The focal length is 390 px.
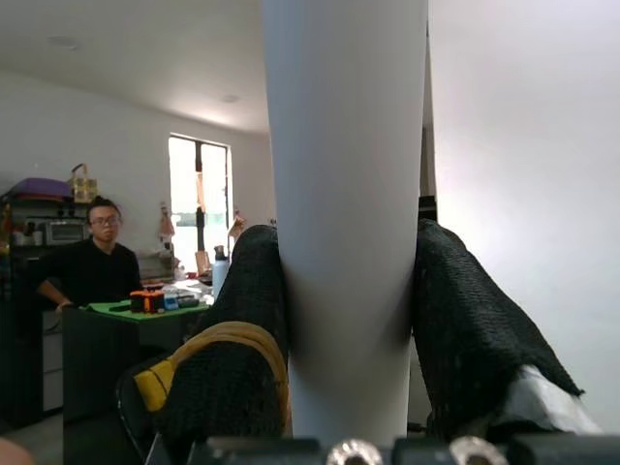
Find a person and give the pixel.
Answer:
[92, 262]

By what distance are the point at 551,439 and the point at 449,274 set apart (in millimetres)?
29

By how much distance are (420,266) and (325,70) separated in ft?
0.14

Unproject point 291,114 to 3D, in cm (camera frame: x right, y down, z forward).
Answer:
(-0.3, -2.0, 7.0)

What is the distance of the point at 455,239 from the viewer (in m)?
0.09

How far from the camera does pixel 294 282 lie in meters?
0.08

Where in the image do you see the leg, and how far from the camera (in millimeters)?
(349, 193), 70 millimeters

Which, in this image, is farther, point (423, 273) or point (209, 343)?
point (423, 273)

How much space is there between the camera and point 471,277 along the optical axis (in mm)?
73

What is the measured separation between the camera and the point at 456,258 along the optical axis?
78 mm

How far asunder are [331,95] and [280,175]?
18 mm

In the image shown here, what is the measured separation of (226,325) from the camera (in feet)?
0.20

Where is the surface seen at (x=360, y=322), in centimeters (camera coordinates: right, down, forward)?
(1.0, 1.8, 7.8)

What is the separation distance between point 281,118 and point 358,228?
2.4cm

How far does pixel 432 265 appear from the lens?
0.08m

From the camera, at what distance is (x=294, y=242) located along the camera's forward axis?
0.253 ft

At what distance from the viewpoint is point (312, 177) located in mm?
71
